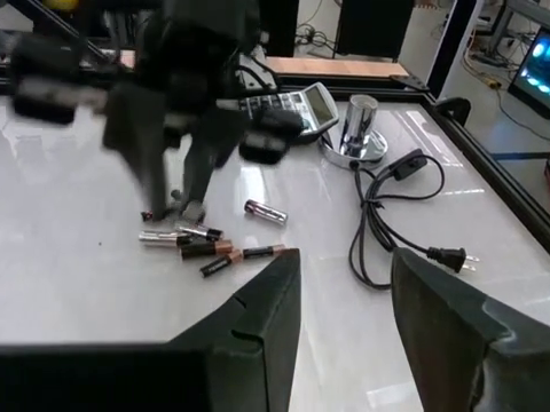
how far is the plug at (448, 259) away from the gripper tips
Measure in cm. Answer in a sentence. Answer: Measured at the fingertips, my distance to the plug at (448, 259) is 30.4 cm.
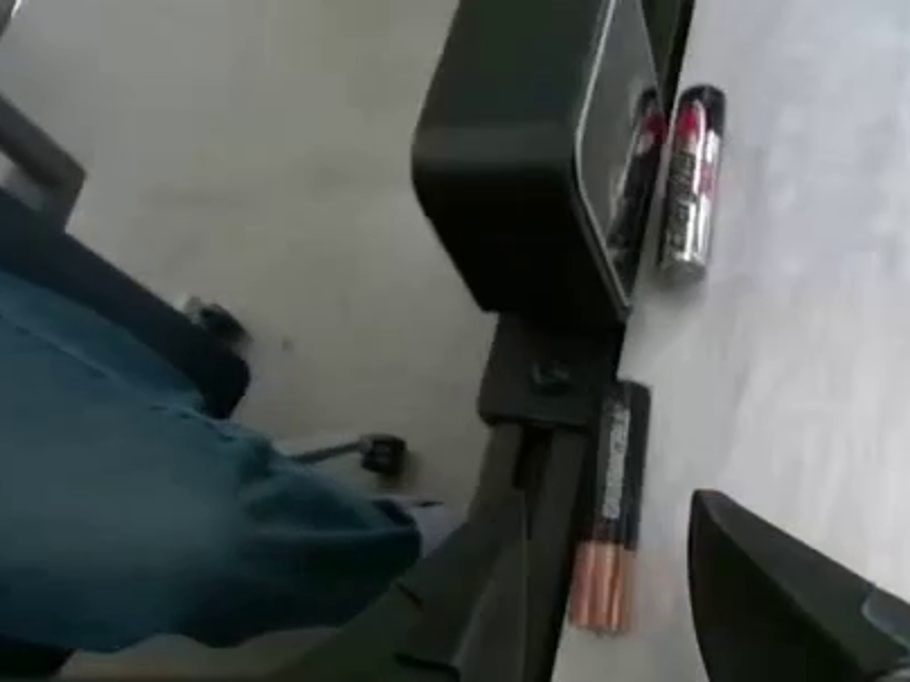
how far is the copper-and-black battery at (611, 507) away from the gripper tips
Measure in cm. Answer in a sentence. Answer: Measured at the fingertips, my distance to the copper-and-black battery at (611, 507) is 1.5 cm.
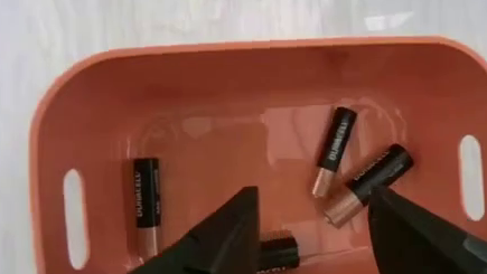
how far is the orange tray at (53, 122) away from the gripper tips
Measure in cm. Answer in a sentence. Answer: Measured at the fingertips, my distance to the orange tray at (53, 122) is 8.2 cm.
